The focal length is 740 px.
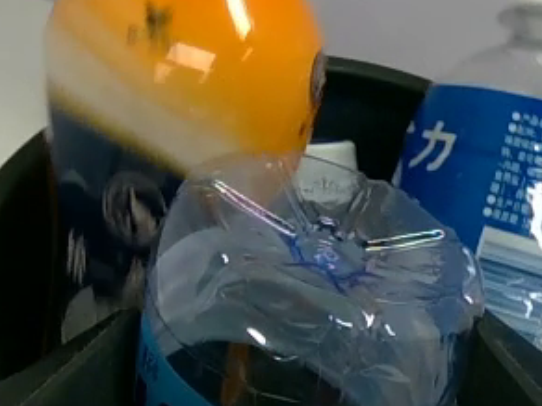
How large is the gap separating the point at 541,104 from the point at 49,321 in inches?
5.62

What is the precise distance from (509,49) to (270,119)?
79 mm

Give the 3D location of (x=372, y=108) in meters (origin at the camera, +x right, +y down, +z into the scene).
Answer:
(0.037, -0.034, 0.263)

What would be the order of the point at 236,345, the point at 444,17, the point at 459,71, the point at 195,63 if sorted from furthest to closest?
1. the point at 444,17
2. the point at 459,71
3. the point at 195,63
4. the point at 236,345

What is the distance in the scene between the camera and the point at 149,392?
0.120 meters

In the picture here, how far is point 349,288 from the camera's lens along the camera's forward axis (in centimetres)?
12.2

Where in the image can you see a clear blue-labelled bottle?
(284, 317)

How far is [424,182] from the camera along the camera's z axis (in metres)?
0.196

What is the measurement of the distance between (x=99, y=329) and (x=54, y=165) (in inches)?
2.51

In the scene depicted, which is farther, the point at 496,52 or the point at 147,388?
the point at 496,52

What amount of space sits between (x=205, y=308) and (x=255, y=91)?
62 mm

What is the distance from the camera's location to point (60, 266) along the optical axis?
0.622ft

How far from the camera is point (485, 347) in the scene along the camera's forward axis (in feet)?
0.383

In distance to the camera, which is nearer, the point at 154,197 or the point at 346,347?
the point at 346,347

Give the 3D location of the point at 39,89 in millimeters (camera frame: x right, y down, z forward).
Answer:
(-173, -85, 568)

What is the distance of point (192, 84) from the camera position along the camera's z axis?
15.7cm

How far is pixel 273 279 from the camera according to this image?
120 mm

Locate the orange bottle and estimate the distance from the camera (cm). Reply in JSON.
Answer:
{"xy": [182, 58], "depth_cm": 15.7}

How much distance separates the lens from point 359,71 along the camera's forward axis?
0.259 metres
